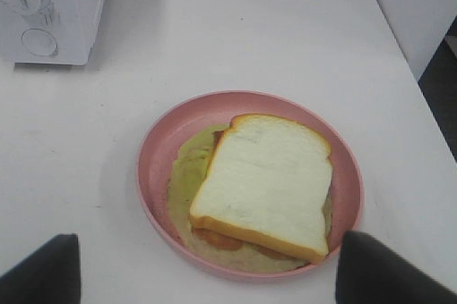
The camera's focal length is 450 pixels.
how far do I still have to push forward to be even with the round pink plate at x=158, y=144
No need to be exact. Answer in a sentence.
Along the gripper's pointing direction, the round pink plate at x=158, y=144 lies ahead of the fingertips by 31 centimeters.
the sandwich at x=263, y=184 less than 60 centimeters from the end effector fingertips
yes
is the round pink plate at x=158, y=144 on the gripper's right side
no
